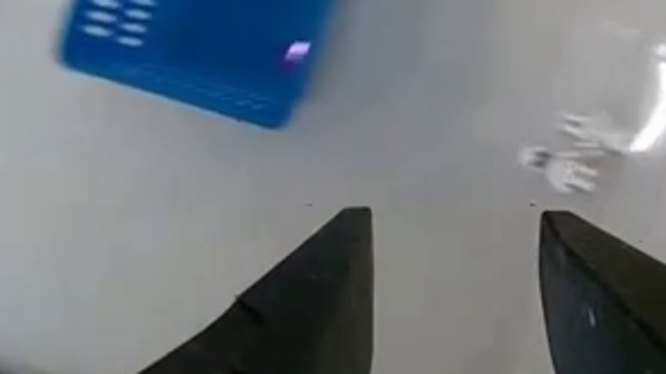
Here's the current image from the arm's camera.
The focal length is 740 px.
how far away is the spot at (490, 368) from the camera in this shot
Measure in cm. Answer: 35.3 centimeters.
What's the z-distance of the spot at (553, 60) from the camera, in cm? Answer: 34.0 centimeters.
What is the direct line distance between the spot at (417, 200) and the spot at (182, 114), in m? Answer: 0.129 meters.
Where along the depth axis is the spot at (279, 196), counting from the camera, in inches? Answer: 14.7 inches.
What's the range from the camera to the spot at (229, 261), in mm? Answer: 380 millimeters.
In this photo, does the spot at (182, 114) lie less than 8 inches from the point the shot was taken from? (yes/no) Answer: No.
